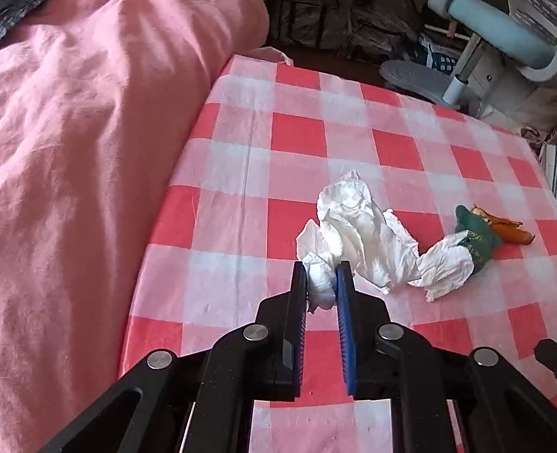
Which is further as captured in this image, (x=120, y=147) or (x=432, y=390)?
(x=120, y=147)

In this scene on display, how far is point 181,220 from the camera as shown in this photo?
234mm

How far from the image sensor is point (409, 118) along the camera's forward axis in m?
0.355

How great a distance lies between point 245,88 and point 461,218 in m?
0.266

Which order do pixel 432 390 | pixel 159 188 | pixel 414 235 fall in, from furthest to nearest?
pixel 414 235, pixel 159 188, pixel 432 390

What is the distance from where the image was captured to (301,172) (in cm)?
28.1

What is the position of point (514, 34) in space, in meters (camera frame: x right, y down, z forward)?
(0.515, -0.416, 0.444)

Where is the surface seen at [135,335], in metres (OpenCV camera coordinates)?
(-0.096, 0.073, 0.184)

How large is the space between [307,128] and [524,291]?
0.960 ft

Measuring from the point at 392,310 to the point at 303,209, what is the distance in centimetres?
11.0

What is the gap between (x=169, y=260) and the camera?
8.52 inches

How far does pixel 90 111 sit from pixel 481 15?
76.5cm

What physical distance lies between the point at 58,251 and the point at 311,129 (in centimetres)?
26.0

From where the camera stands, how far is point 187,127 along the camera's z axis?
0.935 feet

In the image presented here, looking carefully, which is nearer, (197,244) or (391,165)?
(197,244)

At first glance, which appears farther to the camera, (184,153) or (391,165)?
(391,165)

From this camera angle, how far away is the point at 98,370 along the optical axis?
0.524ft

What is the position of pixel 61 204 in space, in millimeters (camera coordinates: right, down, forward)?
(-151, -11, 179)

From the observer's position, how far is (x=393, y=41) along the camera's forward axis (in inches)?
45.34

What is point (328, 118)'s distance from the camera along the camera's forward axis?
1.068ft

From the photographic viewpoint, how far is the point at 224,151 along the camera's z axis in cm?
27.6

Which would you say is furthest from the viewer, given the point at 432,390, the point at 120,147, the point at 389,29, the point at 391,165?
the point at 389,29

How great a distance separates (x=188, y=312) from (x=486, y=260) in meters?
0.254
